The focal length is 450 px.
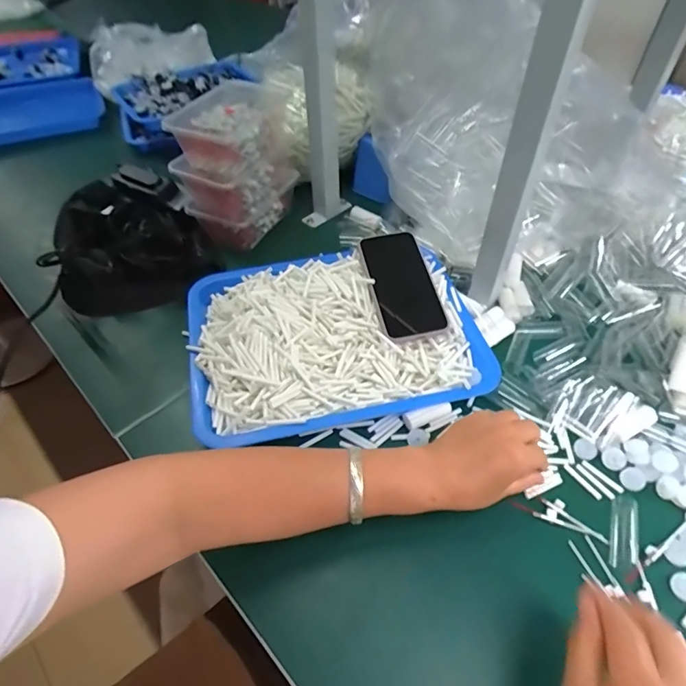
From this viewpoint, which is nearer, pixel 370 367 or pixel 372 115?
pixel 370 367

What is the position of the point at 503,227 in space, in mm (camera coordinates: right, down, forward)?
(174, -126, 489)

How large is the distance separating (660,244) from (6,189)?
1125 mm

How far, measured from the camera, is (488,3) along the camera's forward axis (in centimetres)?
71.2

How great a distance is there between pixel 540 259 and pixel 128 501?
55.4 cm

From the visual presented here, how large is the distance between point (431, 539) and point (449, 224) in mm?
372

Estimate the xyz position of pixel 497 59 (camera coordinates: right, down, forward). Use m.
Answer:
(0.189, -0.347, 0.550)

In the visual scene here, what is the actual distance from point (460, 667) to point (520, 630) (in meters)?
0.056

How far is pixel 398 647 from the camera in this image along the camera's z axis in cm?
36.9

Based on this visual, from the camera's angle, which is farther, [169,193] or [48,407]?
[48,407]

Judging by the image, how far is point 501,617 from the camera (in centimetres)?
36.7

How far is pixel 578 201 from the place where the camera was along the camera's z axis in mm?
599

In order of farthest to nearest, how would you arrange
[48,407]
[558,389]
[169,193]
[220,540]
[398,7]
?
1. [48,407]
2. [169,193]
3. [398,7]
4. [558,389]
5. [220,540]

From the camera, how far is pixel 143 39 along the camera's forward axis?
2.705ft

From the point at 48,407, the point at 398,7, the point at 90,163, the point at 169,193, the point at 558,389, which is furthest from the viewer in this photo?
the point at 48,407

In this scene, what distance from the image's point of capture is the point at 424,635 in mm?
371

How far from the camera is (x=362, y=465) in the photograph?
36.0 centimetres

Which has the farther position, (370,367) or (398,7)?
(398,7)

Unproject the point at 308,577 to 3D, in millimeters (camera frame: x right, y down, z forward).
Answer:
(-29, 198, 380)

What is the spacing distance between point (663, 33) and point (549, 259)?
305 millimetres

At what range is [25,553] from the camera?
230mm

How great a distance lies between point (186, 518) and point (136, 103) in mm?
755

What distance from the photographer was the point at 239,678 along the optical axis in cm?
42.0
